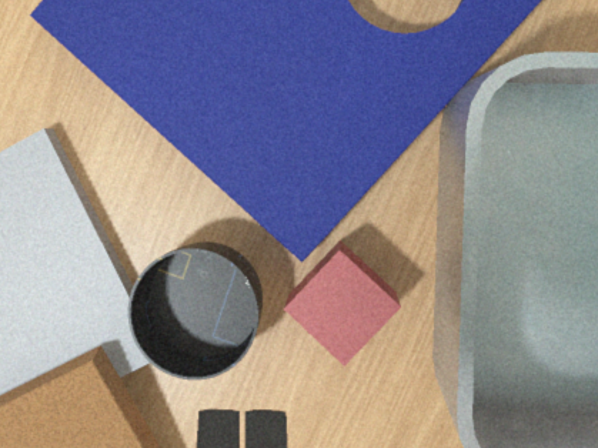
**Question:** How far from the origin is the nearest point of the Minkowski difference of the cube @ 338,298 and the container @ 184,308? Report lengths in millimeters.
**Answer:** 9

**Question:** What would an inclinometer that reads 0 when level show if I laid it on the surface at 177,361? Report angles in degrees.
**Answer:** 88

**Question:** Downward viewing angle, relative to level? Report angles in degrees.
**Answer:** 83

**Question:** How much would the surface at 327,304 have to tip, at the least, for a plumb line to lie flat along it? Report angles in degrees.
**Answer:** 90

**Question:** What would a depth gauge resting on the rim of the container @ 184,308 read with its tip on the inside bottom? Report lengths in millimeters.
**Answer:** 27

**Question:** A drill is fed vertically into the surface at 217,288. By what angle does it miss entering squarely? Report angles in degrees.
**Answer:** 0

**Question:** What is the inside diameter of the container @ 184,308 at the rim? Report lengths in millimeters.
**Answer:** 48

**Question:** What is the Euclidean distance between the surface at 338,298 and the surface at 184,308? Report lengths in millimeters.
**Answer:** 69

